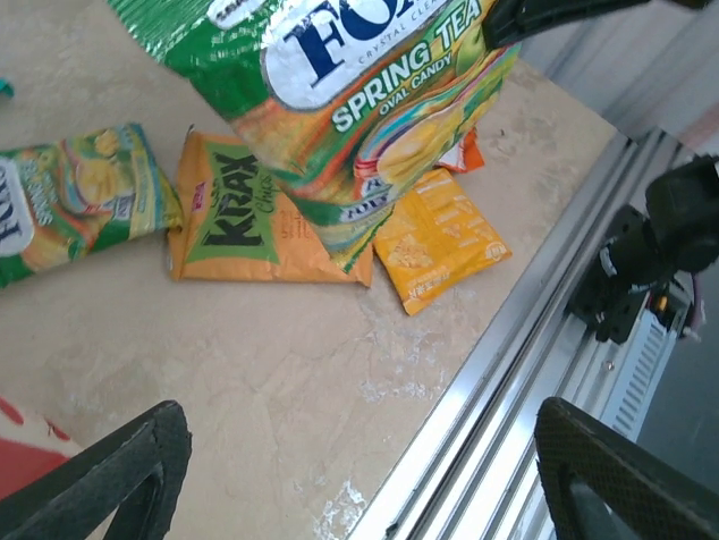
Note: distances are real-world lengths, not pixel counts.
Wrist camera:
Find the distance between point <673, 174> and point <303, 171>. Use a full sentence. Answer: The estimated distance from point <303, 171> to point <673, 174> is 42.0 centimetres.
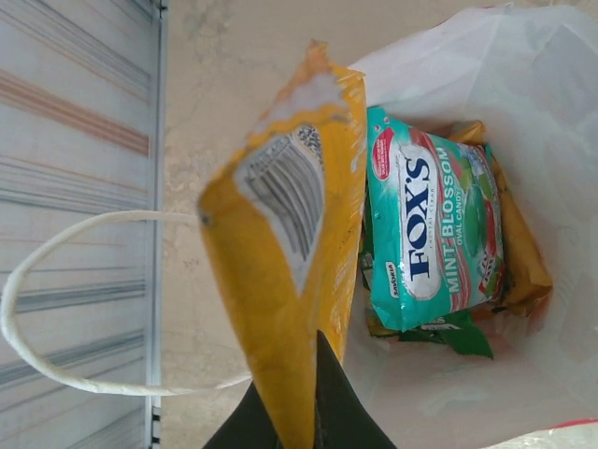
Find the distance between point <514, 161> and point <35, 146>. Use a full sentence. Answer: The estimated distance from point <35, 146> to point <514, 161> is 47.9 centimetres.
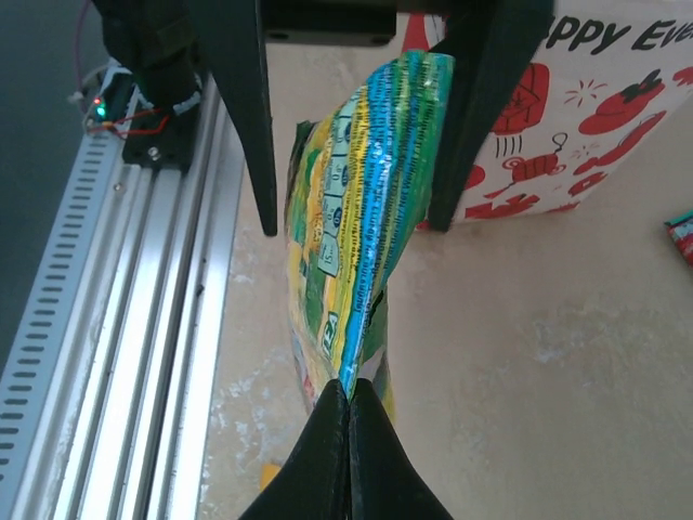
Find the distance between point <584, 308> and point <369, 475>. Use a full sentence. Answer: The estimated distance from point <369, 475> to point <584, 308> is 43.7 centimetres.
